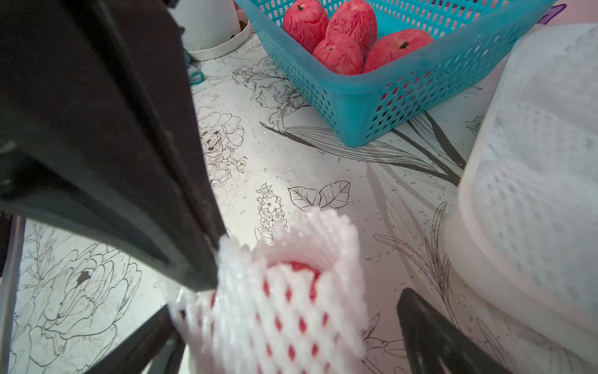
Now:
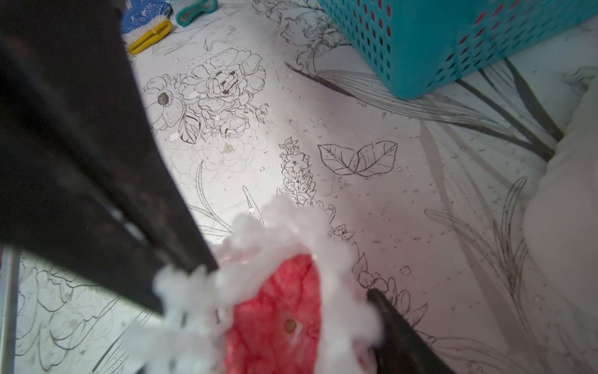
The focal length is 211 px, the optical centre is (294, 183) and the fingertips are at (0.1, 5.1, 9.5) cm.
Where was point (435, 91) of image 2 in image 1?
[376, 139]
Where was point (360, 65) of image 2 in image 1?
[319, 122]
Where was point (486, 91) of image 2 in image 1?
[413, 137]
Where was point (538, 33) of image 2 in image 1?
[447, 92]
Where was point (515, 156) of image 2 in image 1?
[437, 185]
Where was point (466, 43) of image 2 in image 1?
[393, 104]
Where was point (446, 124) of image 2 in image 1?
[386, 164]
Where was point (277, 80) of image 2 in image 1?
[253, 137]
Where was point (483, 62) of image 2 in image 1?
[409, 115]
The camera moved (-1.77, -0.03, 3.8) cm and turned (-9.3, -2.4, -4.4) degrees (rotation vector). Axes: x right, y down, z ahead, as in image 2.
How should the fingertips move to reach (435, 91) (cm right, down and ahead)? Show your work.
Match in image 1: (376, 139)
Lens distortion: small
Without the rotation = (376, 139) rotated by (9.3, 2.4, 4.4) degrees = (395, 108)
Parallax in x = 395 - 435 = -40 px
Pixels from centre = 395 - 294 = 101 px
Depth = (focal length * move right - pixels from centre * move ahead) / parallax = (211 * (-1.77) - 101 * 3.8) / (-40) = (-373.47 - 383.8) / (-40) = -757.27 / (-40) = 18.9 cm
Right of the camera ~ 12.8 cm
Down from the camera ~ -7.8 cm
From the fingertips = (right, down, depth) - fingertips = (12.8, -7.8, 18.9) - (0.1, 5.1, 9.5) = (12.7, -12.9, 9.4) cm
If I closed now, would that point be between the fingertips? no
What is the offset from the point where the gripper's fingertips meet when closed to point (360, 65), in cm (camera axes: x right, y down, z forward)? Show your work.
Match in image 1: (319, 122)
Lens distortion: small
Without the rotation = (319, 122) rotated by (9.3, 2.4, 4.4) degrees = (336, 85)
Parallax in x = 336 - 360 = -24 px
Pixels from centre = 336 - 294 = 42 px
Depth = (focal length * move right - pixels from centre * move ahead) / parallax = (211 * (-1.77) - 42 * 3.8) / (-24) = (-373.47 - 159.6) / (-24) = -533.07 / (-24) = 22.2 cm
Right of the camera ~ 7.1 cm
Down from the camera ~ -11.6 cm
From the fingertips = (right, down, depth) - fingertips = (7.1, -11.6, 22.2) - (0.1, 5.1, 9.5) = (7.0, -16.7, 12.7) cm
If I closed now, would that point be between the fingertips? no
